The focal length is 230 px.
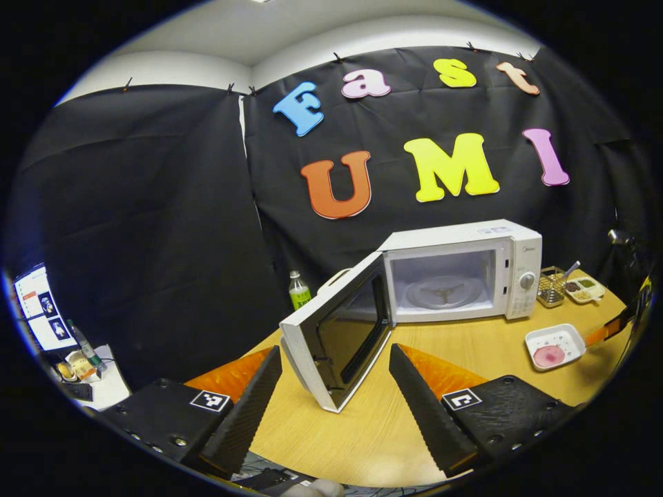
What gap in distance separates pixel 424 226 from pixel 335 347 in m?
0.654

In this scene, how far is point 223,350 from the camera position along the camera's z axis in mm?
793

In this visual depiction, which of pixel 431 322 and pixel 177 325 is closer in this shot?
pixel 431 322

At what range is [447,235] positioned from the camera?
1.691ft

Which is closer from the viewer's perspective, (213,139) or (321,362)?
(321,362)

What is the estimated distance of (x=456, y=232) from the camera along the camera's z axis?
20.66 inches

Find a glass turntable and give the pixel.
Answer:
(443,291)

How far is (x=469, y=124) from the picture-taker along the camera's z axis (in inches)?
24.57

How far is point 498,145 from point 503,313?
28.21 inches

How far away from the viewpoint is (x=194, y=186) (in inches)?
29.43

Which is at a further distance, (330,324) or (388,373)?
(388,373)

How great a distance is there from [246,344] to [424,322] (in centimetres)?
77.4

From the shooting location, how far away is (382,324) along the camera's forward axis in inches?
19.67

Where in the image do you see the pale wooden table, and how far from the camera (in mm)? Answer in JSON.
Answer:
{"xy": [474, 345], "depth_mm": 371}

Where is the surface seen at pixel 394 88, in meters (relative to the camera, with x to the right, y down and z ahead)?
(0.260, -0.789, 0.687)

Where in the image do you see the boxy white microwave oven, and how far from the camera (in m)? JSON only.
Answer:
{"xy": [463, 270], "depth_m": 0.569}

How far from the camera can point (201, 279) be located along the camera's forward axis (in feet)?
2.521

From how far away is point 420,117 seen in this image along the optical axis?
690 mm

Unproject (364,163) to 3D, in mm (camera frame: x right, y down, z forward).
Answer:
(127, -384, 809)

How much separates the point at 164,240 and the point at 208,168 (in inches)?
15.34
